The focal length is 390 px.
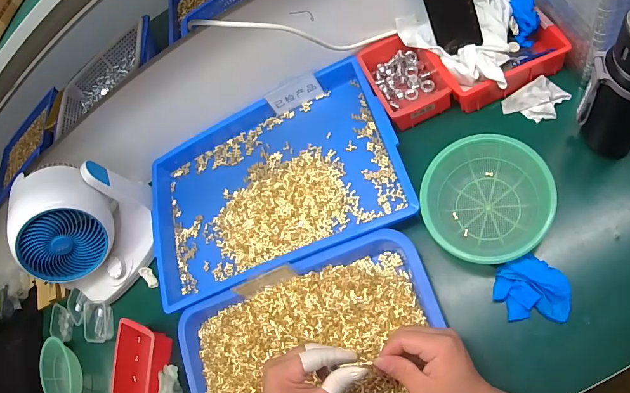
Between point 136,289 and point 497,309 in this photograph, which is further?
point 136,289

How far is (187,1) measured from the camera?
95.3cm

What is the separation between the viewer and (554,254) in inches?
16.49

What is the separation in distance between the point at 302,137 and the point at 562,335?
47.6 centimetres

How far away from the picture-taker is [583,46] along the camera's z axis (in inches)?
16.36

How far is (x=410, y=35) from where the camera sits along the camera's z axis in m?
0.543

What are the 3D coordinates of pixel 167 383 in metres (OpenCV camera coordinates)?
(-0.240, 0.280, 0.520)

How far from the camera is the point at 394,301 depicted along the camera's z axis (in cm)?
46.2

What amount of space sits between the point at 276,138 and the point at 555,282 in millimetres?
474

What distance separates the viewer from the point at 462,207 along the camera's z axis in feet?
1.589

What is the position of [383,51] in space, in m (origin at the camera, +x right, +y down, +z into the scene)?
(0.102, -0.233, 0.584)

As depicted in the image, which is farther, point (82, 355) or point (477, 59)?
point (82, 355)

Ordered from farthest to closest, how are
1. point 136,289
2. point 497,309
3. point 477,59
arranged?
point 136,289, point 477,59, point 497,309

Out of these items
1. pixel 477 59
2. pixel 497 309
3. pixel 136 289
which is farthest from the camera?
pixel 136 289

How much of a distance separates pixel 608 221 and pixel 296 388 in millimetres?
429

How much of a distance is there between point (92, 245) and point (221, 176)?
259mm

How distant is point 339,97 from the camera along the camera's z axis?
0.623 metres

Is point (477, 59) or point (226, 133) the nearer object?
point (477, 59)

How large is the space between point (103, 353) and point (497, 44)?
904mm

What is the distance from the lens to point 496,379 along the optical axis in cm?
40.1

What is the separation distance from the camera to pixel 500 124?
1.677 feet

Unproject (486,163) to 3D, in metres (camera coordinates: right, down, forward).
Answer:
(0.229, -0.046, 0.487)

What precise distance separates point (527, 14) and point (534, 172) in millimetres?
254
